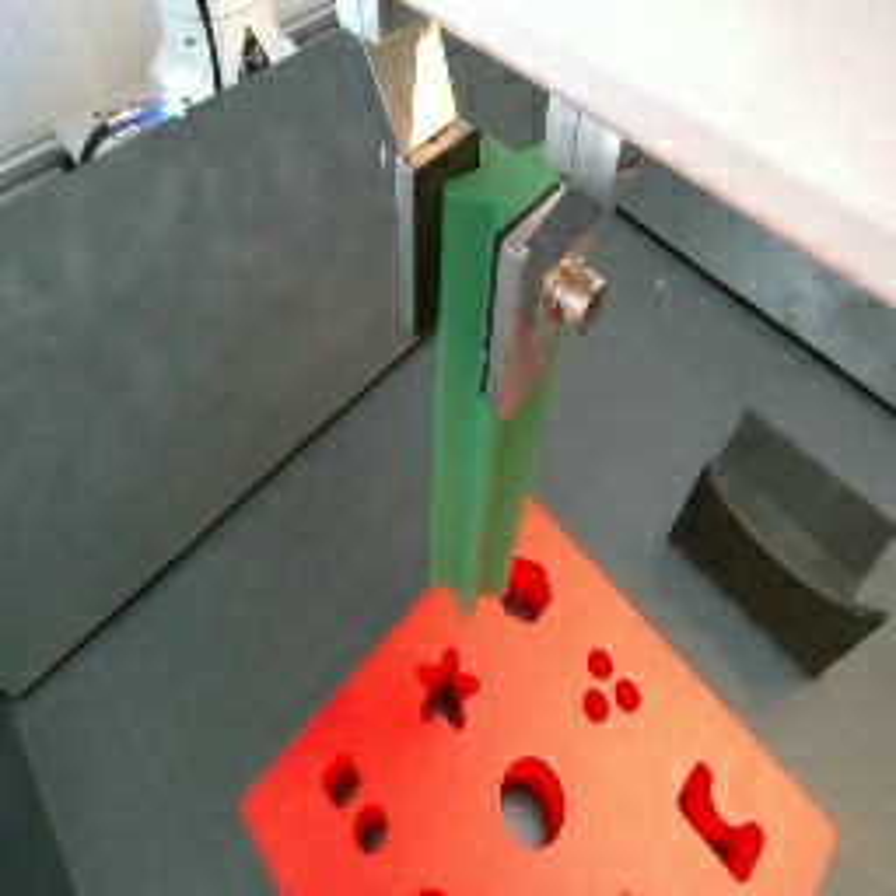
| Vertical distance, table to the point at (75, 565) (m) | 0.034 |
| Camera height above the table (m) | 0.372 |
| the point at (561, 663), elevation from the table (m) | 0.049 |
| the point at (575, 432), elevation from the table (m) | 0.000 |
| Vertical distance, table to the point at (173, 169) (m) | 0.146 |
